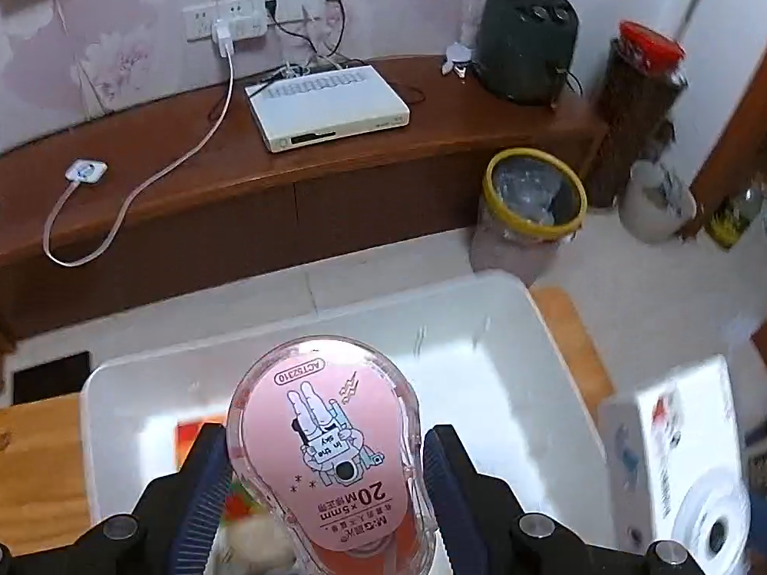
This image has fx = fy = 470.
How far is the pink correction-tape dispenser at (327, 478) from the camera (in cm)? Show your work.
Actual span: about 3.7 cm
Endpoints: (256, 489), (420, 465)
Apparent span = sqrt((420 - 256)^2 + (489 - 465)^2) = 166 px
Depth = focal length * actual span / apparent span = 470 * 3.7 / 166 = 10.5 cm
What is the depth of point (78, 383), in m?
1.007
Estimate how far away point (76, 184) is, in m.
0.860
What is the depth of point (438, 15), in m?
1.019
